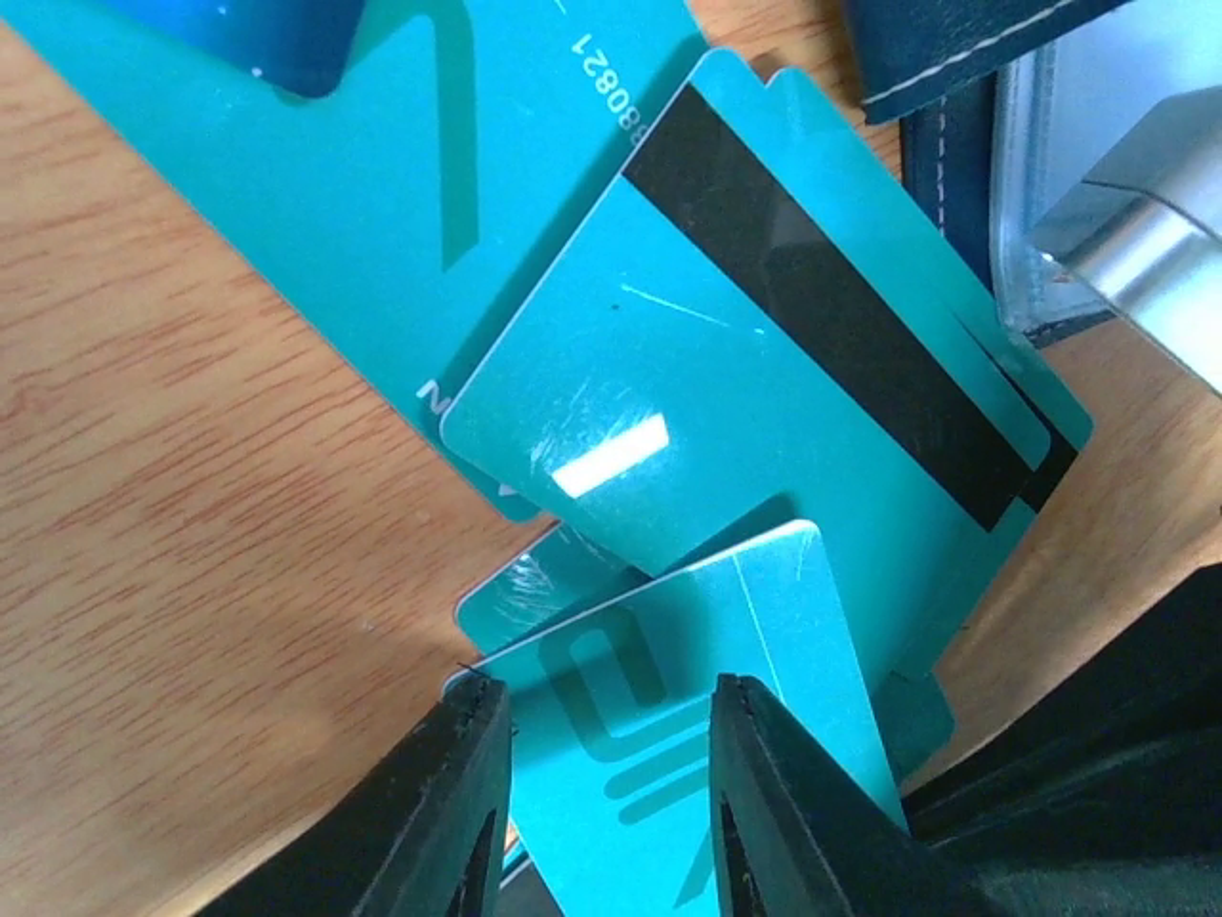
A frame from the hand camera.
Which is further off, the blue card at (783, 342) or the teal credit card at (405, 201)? blue card
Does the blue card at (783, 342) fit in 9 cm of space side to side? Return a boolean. True
